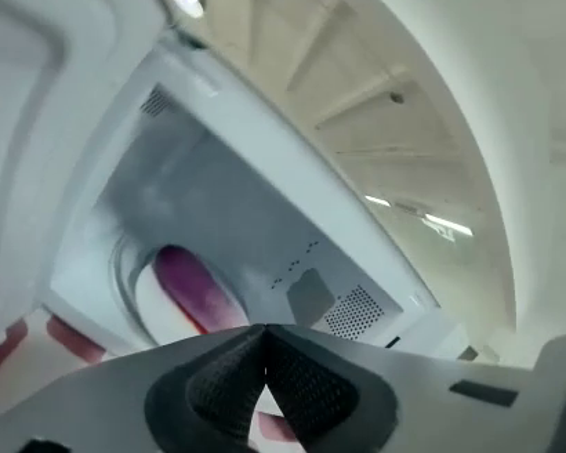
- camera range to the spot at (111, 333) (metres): 0.141
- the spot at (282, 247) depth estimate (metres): 0.409
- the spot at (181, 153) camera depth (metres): 0.304
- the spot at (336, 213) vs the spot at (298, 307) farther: spot at (298, 307)
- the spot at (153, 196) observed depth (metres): 0.310
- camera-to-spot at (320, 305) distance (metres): 0.296
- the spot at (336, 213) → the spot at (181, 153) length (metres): 0.281
